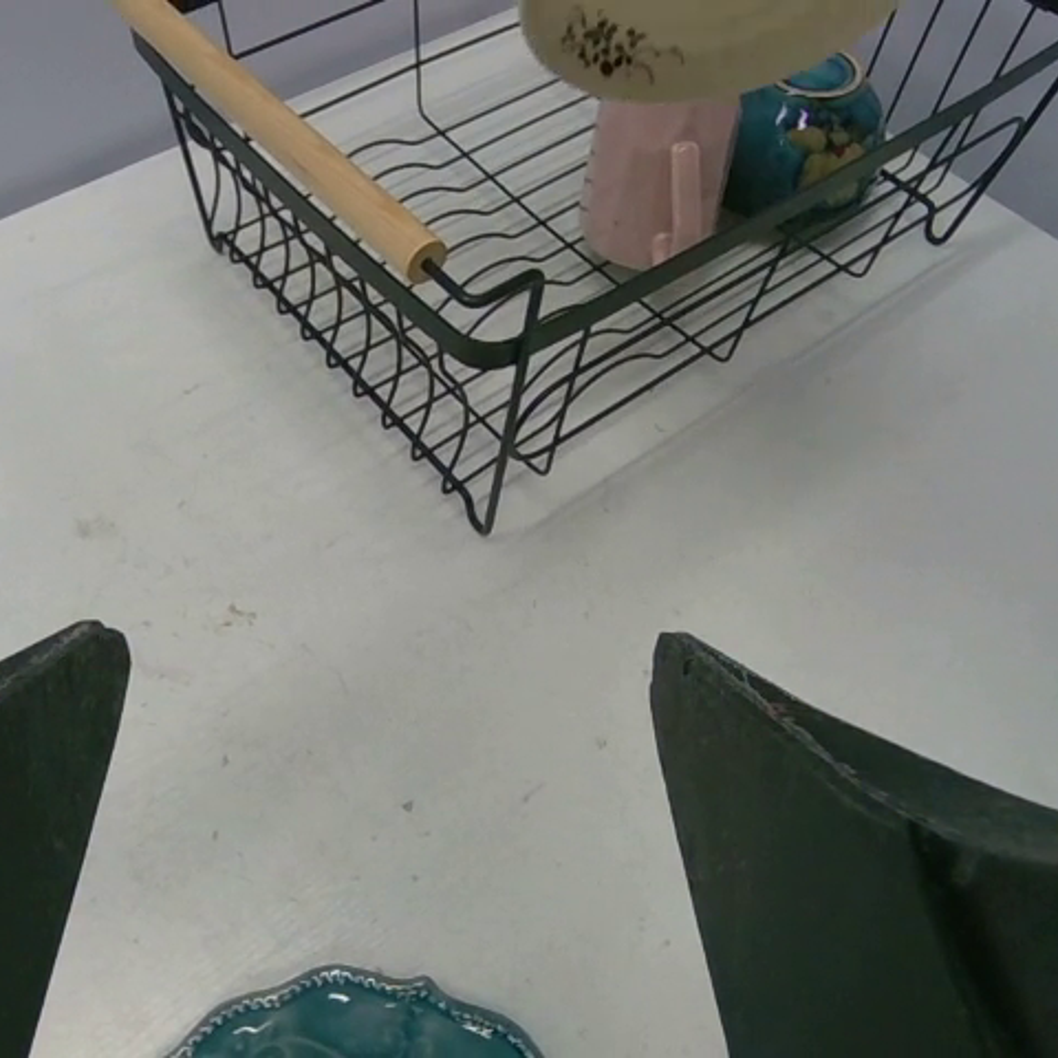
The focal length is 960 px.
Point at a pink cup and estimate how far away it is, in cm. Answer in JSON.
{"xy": [664, 142], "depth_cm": 50.4}
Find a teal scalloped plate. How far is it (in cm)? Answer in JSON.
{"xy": [347, 1012], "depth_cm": 36.3}
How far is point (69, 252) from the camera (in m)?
0.608
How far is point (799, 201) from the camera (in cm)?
41.8
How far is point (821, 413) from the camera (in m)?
0.543
